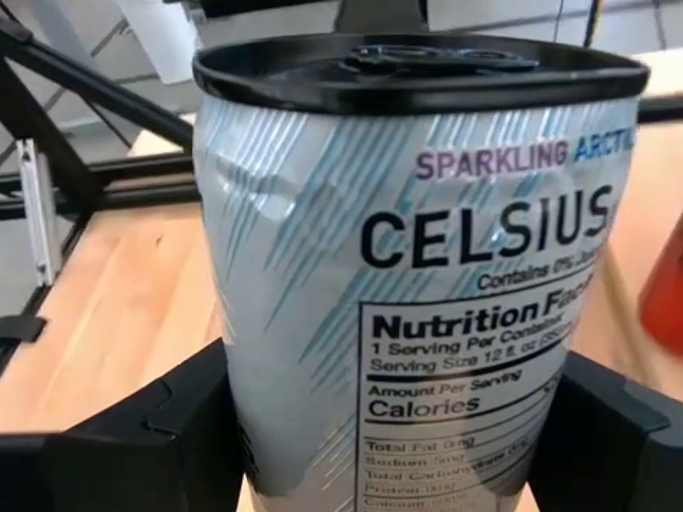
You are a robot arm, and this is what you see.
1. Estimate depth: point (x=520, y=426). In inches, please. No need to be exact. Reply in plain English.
The camera is separated from point (x=520, y=426) by 3 in.
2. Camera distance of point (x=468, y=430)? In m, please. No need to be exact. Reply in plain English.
Point (x=468, y=430) has a depth from the camera of 0.06 m.
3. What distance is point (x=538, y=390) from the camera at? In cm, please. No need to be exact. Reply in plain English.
Point (x=538, y=390) is at a depth of 7 cm.
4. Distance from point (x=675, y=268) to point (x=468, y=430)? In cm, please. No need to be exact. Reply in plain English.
The distance from point (x=468, y=430) to point (x=675, y=268) is 24 cm.
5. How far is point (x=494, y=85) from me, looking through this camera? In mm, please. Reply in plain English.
Measured from the camera, point (x=494, y=85) is 42 mm away.
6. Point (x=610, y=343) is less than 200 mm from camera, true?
No.
